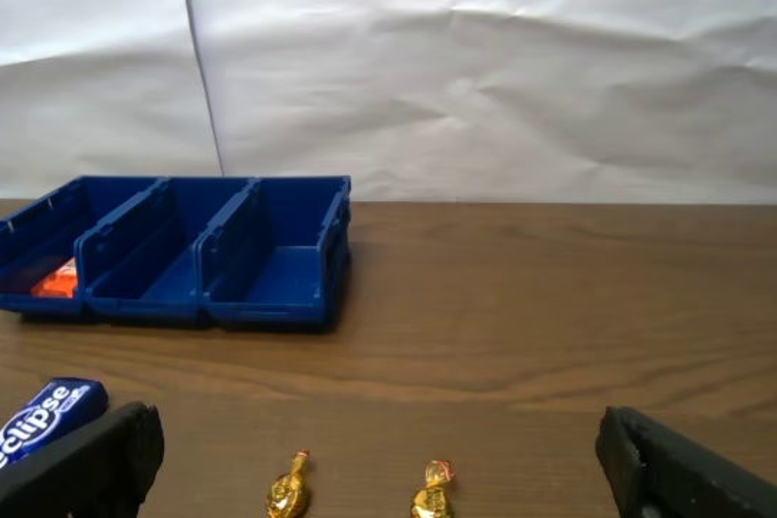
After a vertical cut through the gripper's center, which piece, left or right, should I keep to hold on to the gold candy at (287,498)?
left
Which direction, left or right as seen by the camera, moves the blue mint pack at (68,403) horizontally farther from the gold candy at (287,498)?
left
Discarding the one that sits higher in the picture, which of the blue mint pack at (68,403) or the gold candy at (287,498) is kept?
the gold candy
